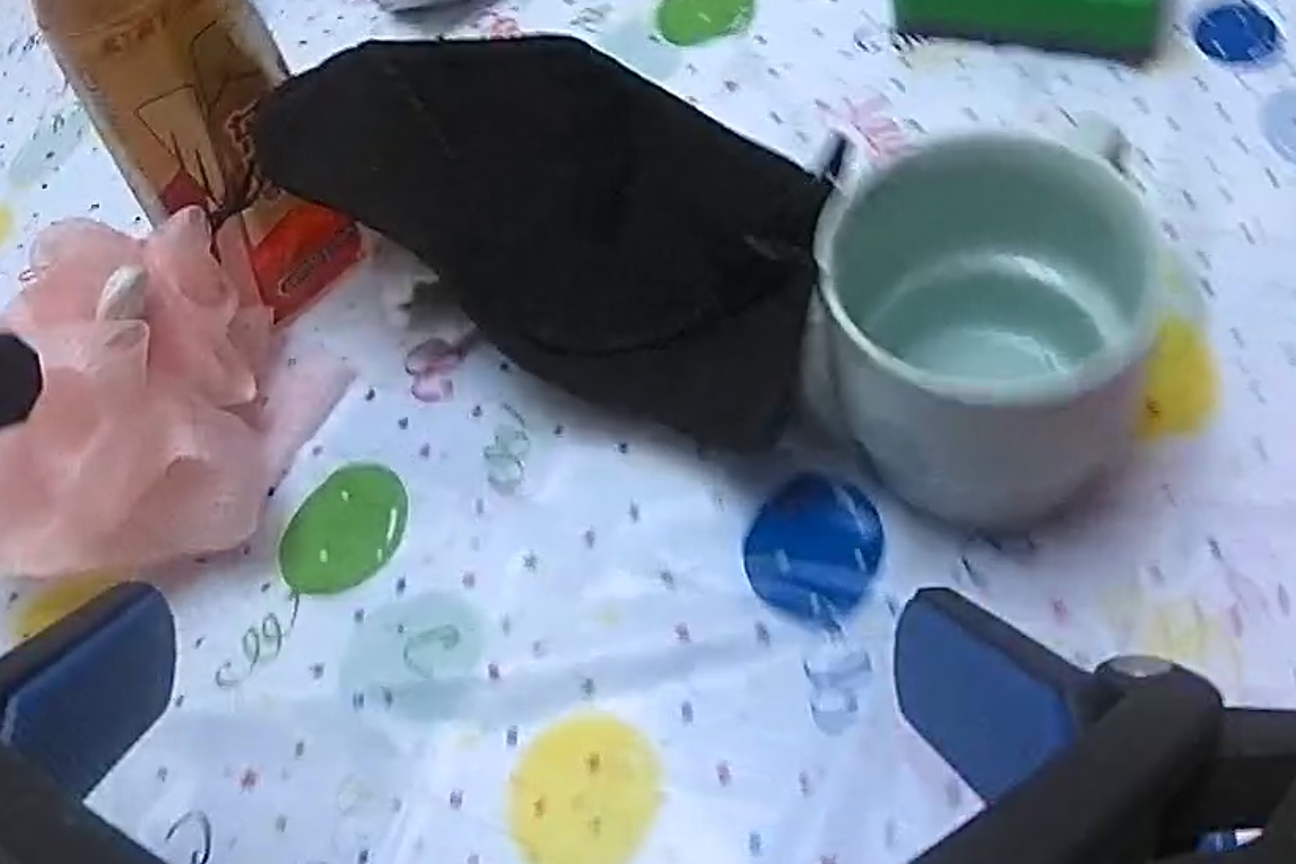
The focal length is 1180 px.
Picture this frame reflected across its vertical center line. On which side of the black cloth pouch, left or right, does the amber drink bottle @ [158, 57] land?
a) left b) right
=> b)
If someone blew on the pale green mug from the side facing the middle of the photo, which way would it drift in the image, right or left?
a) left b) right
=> b)
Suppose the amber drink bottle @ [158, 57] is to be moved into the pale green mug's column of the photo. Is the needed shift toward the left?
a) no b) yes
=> a)
